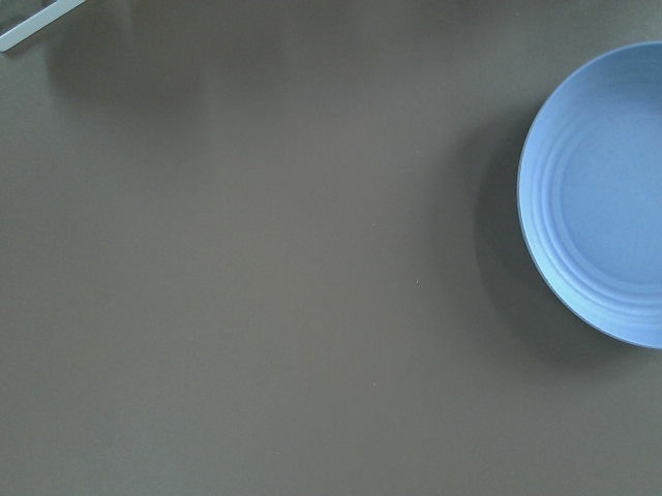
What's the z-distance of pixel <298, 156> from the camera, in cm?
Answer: It's roughly 37.0cm from the lens.
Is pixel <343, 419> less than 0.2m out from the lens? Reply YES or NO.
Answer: NO.
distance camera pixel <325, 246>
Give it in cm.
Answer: Its depth is about 36.8cm.
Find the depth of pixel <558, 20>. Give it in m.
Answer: Around 0.378m.
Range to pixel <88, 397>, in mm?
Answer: 361mm.
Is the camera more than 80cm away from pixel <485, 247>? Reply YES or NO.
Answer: NO.
